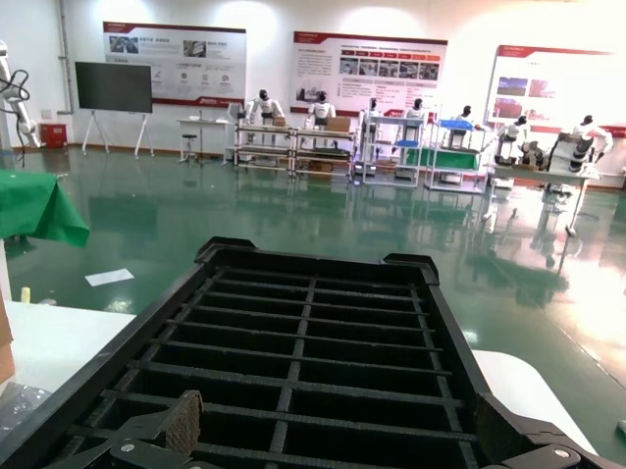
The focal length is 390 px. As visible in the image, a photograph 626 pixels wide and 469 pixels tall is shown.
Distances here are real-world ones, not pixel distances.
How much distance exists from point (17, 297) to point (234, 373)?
7.857ft

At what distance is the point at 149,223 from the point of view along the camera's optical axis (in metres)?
3.68

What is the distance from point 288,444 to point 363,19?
6707 mm

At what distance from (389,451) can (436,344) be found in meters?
0.16

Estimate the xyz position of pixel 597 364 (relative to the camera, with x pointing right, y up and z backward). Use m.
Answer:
(1.517, -0.694, -2.015)

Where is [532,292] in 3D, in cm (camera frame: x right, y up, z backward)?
(161.5, -43.0, -279.9)

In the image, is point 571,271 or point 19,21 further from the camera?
point 19,21

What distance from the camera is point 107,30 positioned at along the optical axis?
6443 millimetres

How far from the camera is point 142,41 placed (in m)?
6.42

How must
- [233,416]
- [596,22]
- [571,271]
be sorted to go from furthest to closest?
[596,22]
[571,271]
[233,416]

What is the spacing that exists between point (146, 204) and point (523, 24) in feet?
19.40

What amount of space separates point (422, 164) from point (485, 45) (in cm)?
205.7

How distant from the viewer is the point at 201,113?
6586mm

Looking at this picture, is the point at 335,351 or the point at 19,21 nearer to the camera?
the point at 335,351

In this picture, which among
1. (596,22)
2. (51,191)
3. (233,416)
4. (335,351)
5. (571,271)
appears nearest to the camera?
(233,416)

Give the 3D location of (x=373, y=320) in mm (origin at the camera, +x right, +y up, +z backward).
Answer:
(75, -107, -478)

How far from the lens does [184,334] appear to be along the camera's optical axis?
1.395 ft

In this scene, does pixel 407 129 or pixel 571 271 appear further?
pixel 407 129

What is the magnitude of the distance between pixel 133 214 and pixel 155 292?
1.86m

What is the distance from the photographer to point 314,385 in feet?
1.12

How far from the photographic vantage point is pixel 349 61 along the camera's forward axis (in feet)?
20.09

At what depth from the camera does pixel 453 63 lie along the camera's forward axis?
5.93 meters

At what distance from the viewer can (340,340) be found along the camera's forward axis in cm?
41.0
